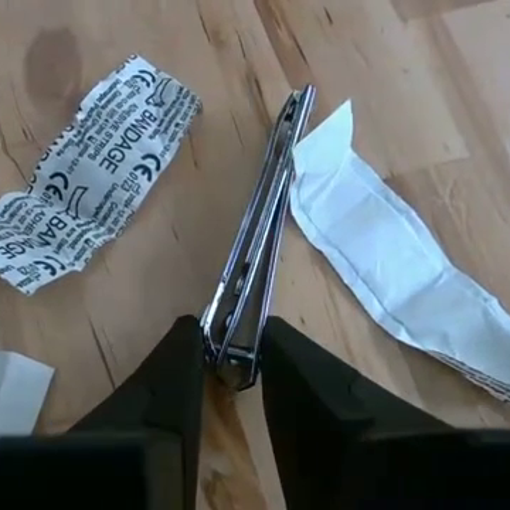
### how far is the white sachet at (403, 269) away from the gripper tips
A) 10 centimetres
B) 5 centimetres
B

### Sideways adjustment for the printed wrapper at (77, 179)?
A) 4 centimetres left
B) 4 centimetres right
A

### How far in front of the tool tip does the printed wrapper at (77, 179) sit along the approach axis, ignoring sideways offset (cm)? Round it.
2 centimetres.

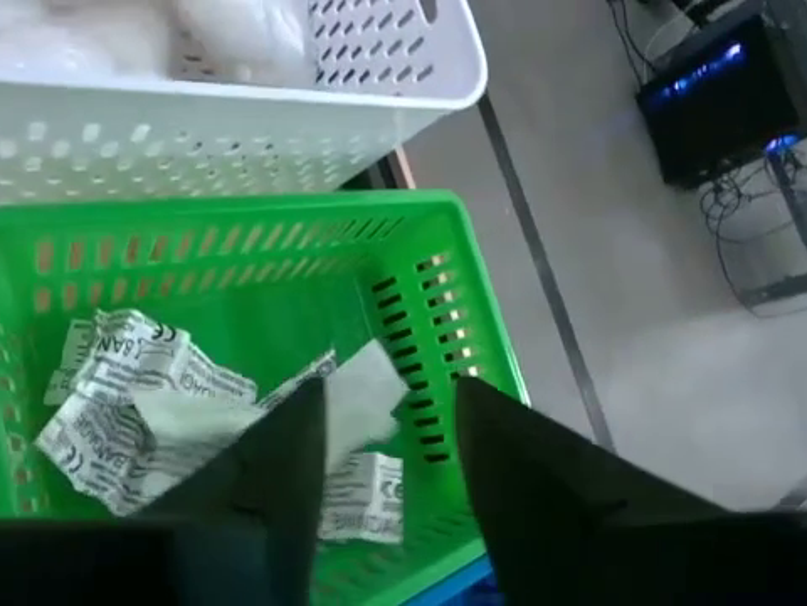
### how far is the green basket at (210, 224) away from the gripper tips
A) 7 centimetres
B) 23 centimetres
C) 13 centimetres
A

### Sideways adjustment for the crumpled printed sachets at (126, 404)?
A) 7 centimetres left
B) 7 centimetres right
A

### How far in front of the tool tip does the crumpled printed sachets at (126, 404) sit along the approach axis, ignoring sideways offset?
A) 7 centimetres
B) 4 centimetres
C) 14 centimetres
B

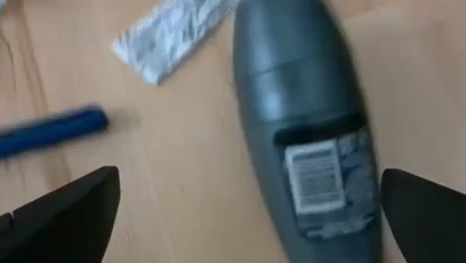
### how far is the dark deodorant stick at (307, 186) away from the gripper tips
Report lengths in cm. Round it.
2 centimetres.

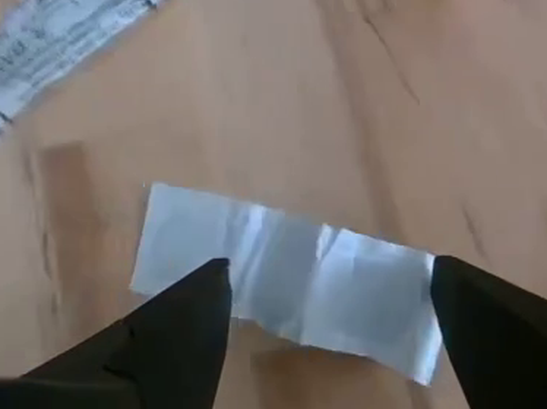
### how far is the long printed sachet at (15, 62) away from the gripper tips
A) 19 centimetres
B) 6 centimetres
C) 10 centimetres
C

